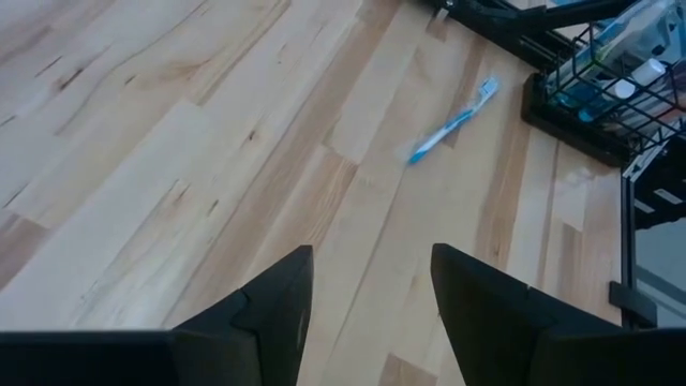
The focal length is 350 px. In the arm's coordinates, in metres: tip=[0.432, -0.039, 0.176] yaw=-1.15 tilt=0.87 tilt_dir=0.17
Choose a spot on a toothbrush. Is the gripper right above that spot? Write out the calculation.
Toothbrush: at (489, 86)
Where the gripper would land: (291, 328)
Error right in the image ≈ 0.229 m
Error up in the image ≈ 0.295 m
Image right, in the arm's axes = (cos(yaw), sin(yaw)) = (cos(-1.15), sin(-1.15)) = (0.408, -0.913)
Image up, in the arm's axes = (-sin(yaw), cos(yaw)) = (0.913, 0.408)
Move = error right × image right + error up × image up = 0.229 × (0.408, -0.913) + 0.295 × (0.913, 0.408) = (0.363, -0.089) m
New position = tip + move = (0.432, -0.039) + (0.363, -0.089) = (0.795, -0.128) m
Length of the move = √(0.363² + (-0.089)²) = 0.374 m
Lined up (within 0.02 m)? 0.374 ≥ 0.02, so no
